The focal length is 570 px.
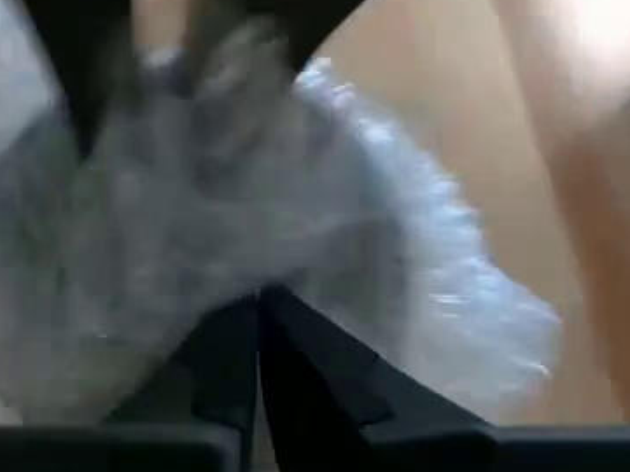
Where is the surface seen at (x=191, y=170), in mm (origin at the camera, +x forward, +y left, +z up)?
(93, 21, 11)

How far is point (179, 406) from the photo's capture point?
2.38 inches

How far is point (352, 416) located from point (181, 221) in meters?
0.046

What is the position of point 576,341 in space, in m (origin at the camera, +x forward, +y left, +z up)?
(0.234, -0.097, -0.040)

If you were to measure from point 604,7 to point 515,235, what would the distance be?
121 millimetres

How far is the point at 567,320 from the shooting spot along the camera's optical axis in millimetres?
235

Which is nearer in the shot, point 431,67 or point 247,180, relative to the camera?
point 247,180

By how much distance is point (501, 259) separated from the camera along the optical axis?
9.18 inches

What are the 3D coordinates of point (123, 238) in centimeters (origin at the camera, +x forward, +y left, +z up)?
(9.2, 3.2, 0.0)

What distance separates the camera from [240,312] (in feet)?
0.294

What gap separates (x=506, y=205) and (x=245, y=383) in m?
0.192

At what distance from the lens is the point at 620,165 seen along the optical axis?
258mm

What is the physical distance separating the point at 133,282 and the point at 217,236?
16mm

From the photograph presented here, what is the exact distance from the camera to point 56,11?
0.067 m

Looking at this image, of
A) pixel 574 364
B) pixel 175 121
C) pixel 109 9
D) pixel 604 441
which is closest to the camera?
pixel 604 441

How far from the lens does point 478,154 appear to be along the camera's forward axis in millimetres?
241

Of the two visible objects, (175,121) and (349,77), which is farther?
(349,77)

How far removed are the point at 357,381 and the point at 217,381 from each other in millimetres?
17

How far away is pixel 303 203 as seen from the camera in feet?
0.333

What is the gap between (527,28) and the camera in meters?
0.262

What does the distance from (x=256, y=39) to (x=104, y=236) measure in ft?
0.136

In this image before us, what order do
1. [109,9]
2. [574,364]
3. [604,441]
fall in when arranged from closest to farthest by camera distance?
[604,441]
[109,9]
[574,364]

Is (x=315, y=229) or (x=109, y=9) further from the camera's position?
(x=315, y=229)
